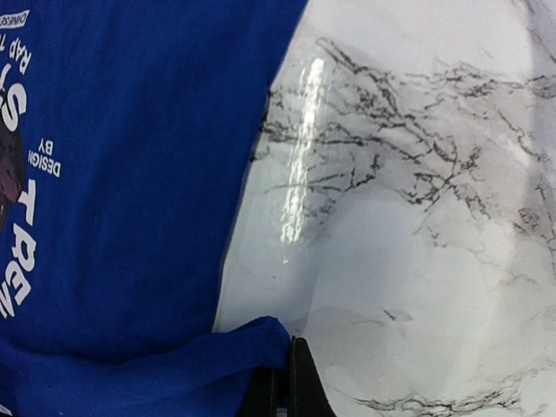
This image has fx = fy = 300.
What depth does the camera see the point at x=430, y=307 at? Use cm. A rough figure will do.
11 centimeters.
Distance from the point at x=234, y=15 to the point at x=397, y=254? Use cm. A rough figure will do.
12 centimeters.
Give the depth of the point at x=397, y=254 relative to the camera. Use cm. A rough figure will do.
11 centimeters.
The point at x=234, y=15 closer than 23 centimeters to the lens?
Yes.
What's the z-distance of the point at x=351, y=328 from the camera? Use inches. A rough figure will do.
5 inches.
